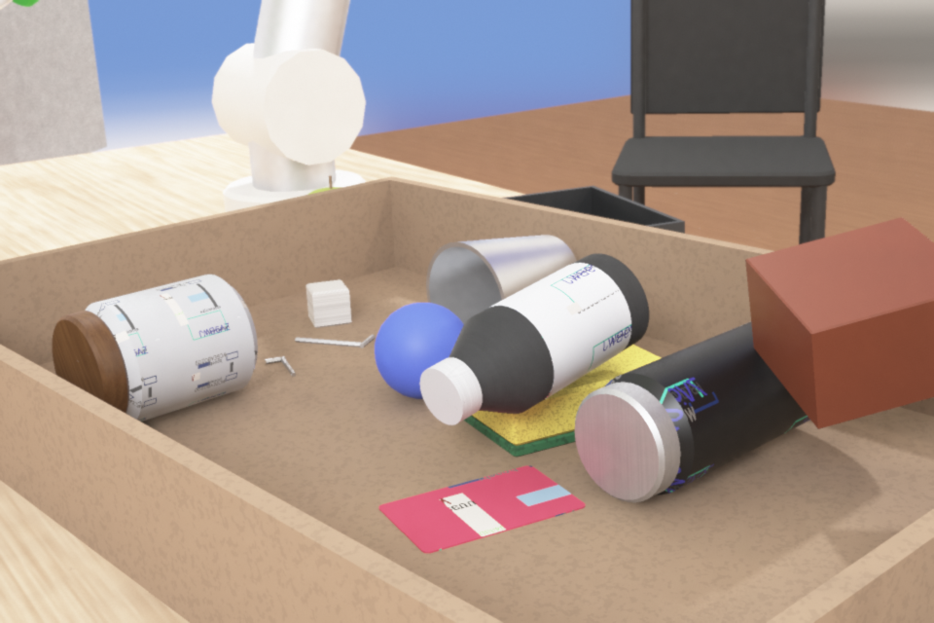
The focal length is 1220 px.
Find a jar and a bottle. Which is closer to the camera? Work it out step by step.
Jar: pixel (160, 347), depth ≈ 67.3 cm
Bottle: pixel (539, 341), depth ≈ 59.3 cm
Compare the depths: 59.3 < 67.3
Closer to the camera: bottle
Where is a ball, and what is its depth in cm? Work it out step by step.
Location: (414, 345)
Edge pixels: (388, 384), (437, 305)
Size in the image = √((437 - 388)² + (384 - 305)²) = 93 px
True size ≈ 5.3 cm
Depth = focal length × true size / size in the image = 1220 × 5.3 / 93 = 69.5 cm
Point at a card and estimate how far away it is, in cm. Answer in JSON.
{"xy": [480, 508], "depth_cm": 58.1}
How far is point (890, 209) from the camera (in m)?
3.952
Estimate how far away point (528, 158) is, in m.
5.041
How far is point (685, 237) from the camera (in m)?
0.766
